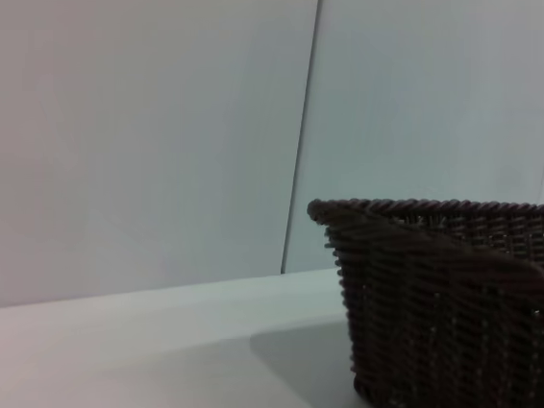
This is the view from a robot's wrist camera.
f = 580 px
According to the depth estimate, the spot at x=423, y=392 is 370mm from the camera.
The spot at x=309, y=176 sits 610mm from the camera.
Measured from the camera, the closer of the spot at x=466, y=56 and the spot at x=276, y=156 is the spot at x=276, y=156.
